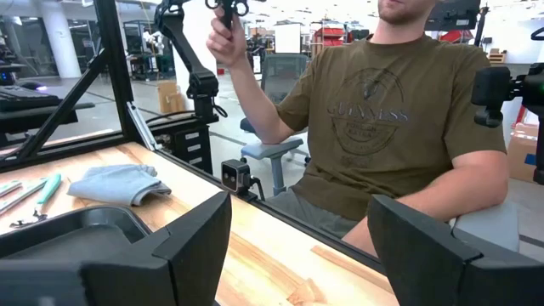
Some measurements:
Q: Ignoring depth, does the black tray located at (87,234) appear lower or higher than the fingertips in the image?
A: lower
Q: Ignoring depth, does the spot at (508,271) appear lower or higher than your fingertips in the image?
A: lower
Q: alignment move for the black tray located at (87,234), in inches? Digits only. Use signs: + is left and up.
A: [+10.4, -6.8]
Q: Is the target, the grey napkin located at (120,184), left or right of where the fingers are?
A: left
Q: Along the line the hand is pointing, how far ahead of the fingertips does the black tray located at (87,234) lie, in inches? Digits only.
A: 8.5
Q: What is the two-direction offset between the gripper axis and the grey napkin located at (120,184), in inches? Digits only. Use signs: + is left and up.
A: [+10.4, -5.6]
